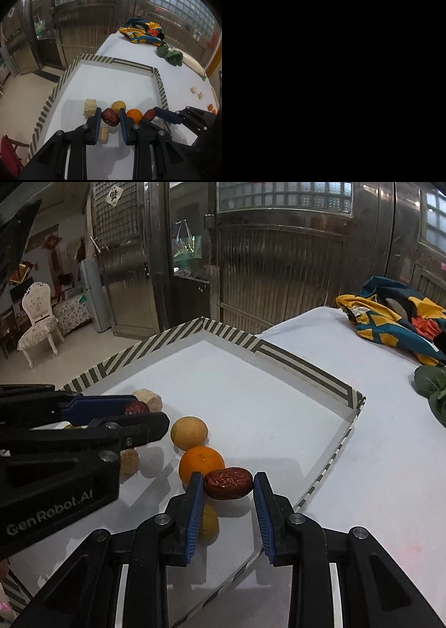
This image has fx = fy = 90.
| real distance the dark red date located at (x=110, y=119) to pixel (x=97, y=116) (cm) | 2.0 |
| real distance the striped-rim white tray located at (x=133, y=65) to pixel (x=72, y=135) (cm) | 21.3 |
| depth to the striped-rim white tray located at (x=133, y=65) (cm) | 21.9 |
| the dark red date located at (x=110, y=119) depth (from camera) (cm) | 10.9 |
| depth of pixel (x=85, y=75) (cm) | 21.4 |
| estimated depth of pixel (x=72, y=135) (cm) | 6.9 |
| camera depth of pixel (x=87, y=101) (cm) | 13.8 |
